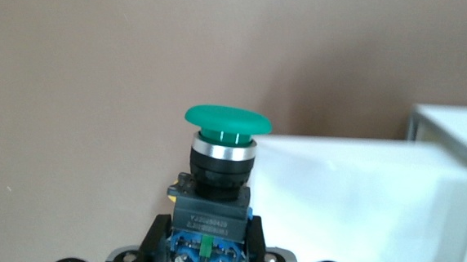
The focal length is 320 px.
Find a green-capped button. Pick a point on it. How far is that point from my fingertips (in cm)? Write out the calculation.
Where the fingertips would meet: at (209, 234), depth: about 16.4 cm
Green-capped button: at (227, 126), depth: about 13.6 cm
Forward = object depth - fingertip depth = 13.6 - 16.4 = -2.8 cm
Right of the fingertips: about 0.9 cm
Down from the fingertips: about -5.7 cm
Straight-line distance = sqrt(forward^2 + right^2 + down^2) = sqrt((-2.8)^2 + 0.9^2 + (-5.7)^2) = 6.4 cm
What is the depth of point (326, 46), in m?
0.34
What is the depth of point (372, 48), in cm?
33.4
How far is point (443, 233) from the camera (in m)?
0.25
